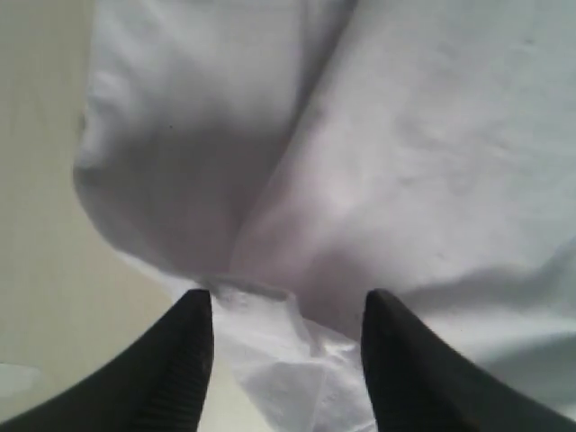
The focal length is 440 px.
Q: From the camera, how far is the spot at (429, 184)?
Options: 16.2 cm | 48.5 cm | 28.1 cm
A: 16.2 cm
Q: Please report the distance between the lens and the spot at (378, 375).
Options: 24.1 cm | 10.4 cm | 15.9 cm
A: 10.4 cm
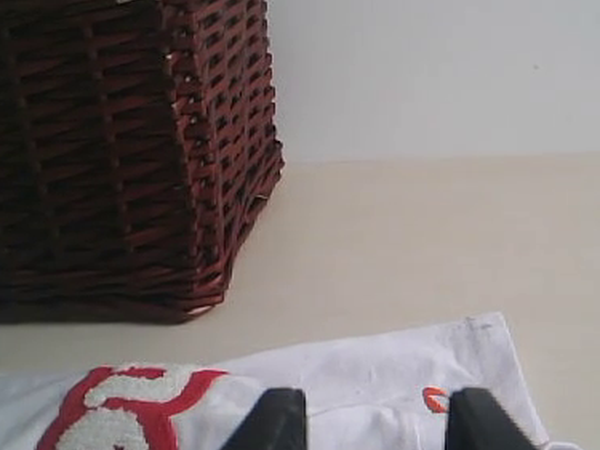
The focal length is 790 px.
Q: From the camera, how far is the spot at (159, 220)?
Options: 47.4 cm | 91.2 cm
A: 47.4 cm
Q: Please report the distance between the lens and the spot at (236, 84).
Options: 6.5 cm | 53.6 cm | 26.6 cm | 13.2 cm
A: 53.6 cm
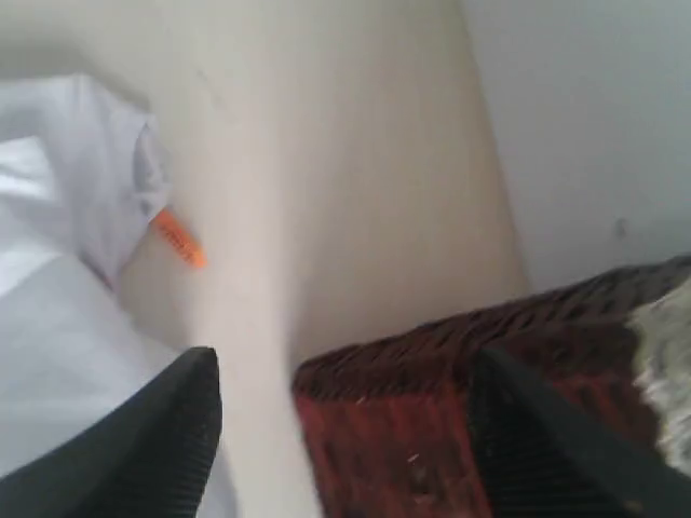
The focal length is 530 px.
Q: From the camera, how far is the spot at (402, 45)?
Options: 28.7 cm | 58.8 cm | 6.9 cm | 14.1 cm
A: 58.8 cm
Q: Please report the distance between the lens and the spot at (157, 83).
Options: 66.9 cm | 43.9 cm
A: 43.9 cm
